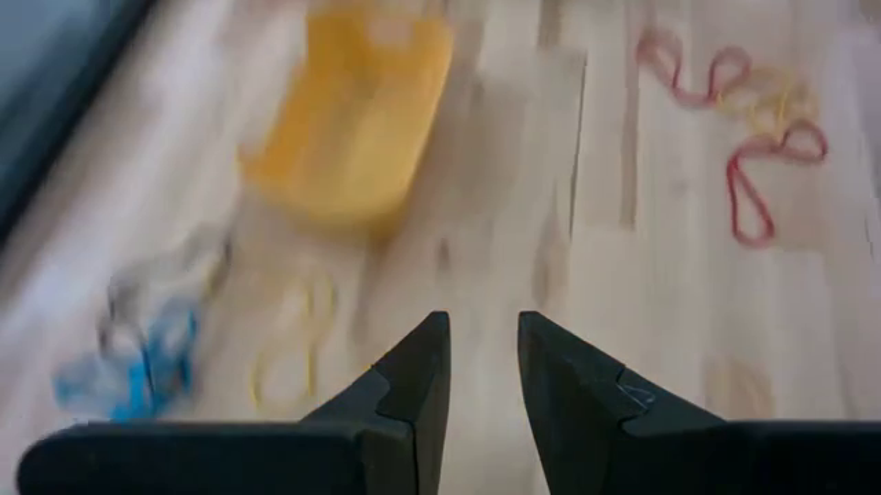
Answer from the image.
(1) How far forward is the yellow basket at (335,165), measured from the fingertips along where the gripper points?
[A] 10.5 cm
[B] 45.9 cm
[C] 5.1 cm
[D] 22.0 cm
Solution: D
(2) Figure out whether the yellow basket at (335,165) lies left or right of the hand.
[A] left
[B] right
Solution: A
